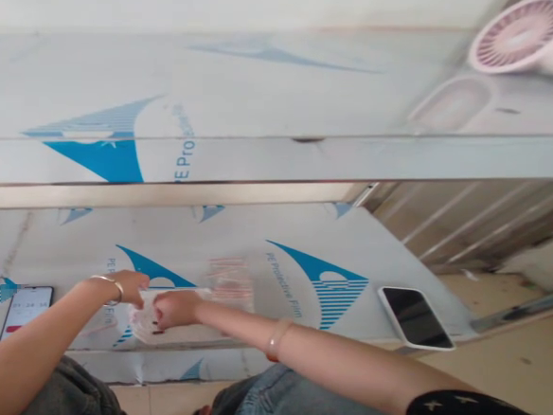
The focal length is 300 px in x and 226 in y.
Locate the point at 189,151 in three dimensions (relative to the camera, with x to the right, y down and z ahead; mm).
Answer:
(-45, -40, 168)

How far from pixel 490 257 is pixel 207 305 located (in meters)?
1.612

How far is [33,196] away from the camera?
0.623 meters

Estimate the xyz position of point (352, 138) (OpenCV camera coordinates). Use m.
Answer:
(0.034, -0.045, 0.200)

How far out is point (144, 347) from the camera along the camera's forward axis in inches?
16.72

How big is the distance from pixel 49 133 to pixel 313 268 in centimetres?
63.6

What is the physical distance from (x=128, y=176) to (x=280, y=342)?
0.265 meters

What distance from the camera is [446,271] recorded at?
1.660 metres

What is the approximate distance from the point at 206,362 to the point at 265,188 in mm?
680

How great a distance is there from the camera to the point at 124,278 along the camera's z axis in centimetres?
36.8

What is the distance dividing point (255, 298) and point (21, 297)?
0.449 m

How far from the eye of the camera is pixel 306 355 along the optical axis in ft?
0.945

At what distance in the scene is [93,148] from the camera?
0.143 meters

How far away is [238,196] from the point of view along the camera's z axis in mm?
860

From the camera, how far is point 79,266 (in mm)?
523

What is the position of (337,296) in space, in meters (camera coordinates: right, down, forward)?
(0.114, 0.229, 0.652)

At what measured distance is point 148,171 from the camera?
167mm

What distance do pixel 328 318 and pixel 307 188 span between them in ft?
1.603
